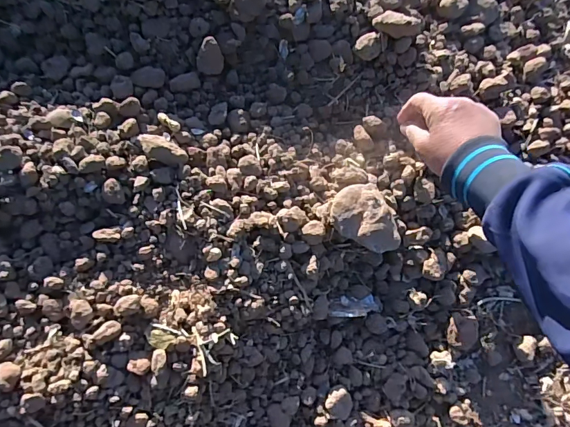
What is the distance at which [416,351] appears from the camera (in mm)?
475

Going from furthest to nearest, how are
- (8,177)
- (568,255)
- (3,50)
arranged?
1. (3,50)
2. (8,177)
3. (568,255)

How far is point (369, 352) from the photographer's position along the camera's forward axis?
1.546 feet

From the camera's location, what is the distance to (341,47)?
1.546ft

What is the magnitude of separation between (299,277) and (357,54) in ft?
0.861

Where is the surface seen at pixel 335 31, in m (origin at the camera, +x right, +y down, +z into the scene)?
(0.059, -0.210, 0.471)

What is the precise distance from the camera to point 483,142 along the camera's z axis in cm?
36.9

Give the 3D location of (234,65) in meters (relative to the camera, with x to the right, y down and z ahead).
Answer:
(-0.058, -0.172, 0.475)

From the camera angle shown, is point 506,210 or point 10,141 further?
point 10,141

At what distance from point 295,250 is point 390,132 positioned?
18.6 cm

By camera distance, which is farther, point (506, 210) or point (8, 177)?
point (8, 177)

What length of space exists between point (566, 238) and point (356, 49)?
0.295m

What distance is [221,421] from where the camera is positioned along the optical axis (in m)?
0.421

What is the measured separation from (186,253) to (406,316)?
0.846 ft

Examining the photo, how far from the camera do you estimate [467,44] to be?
0.494 m

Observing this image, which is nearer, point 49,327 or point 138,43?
point 49,327

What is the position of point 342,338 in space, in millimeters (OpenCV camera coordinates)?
(65, 141, 463)

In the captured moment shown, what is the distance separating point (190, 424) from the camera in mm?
401

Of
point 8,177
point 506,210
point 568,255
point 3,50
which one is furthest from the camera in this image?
point 3,50

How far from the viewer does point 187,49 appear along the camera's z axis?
456 millimetres

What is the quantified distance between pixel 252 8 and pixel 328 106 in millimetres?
137

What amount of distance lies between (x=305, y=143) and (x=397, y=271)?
0.182 meters

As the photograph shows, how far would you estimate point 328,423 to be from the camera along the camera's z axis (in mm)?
453
